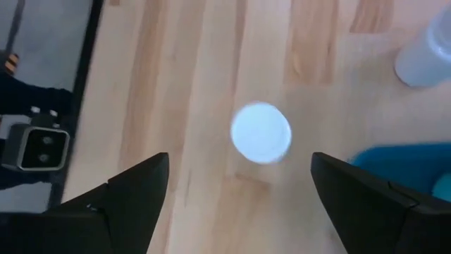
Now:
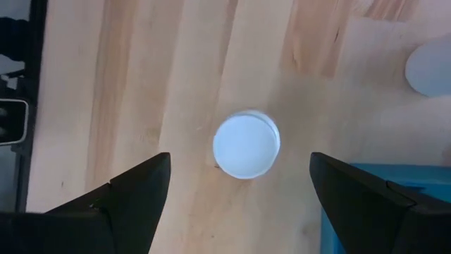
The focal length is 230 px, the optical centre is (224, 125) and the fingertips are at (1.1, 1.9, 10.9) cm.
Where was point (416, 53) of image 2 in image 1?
[402, 52]
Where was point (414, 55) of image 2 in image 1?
[401, 54]
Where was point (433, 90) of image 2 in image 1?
[423, 81]
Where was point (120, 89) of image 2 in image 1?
[148, 114]
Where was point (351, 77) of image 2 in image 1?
[349, 81]
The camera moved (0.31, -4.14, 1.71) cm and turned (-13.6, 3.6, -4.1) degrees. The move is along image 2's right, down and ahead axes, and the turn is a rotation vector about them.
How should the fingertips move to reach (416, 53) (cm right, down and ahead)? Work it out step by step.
Match in image 1: (402, 52)
Lens distortion: small
With the camera's turn undone = (402, 52) rotated by (13.6, -3.6, 4.1) degrees = (403, 5)
Disparity in y = 5 - 53 = -48 px
Pixels from centre = 5 - 125 = -120 px
Depth = (focal length * move down - pixels from centre * move ahead) / disparity = (230 * (-4.14) - (-120) * 1.71) / (-48) = (-952.2 - (-205.2)) / (-48) = -747 / (-48) = 15.6 cm
Right of the camera ~ 13.2 cm
Down from the camera ~ -5.0 cm
From the fingertips = (right, down, depth) - fingertips = (13.2, -5.0, 15.6) - (1.1, 1.9, 10.9) = (12.1, -6.9, 4.7) cm
Between the fingers? no
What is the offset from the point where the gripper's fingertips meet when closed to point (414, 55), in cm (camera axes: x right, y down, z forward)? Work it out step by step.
Match in image 1: (401, 54)
Lens distortion: small
With the camera's turn undone = (401, 54) rotated by (13.6, -3.6, 4.1) degrees = (402, 7)
Disparity in y = 7 - 55 = -48 px
Pixels from centre = 7 - 125 = -118 px
Depth = (focal length * move down - pixels from centre * move ahead) / disparity = (230 * (-4.14) - (-118) * 1.71) / (-48) = (-952.2 - (-201.78)) / (-48) = -750.42 / (-48) = 15.6 cm
Right of the camera ~ 13.1 cm
Down from the camera ~ -4.8 cm
From the fingertips = (right, down, depth) - fingertips = (13.1, -4.8, 15.6) - (1.1, 1.9, 10.9) = (12.0, -6.7, 4.7) cm
Between the fingers? no
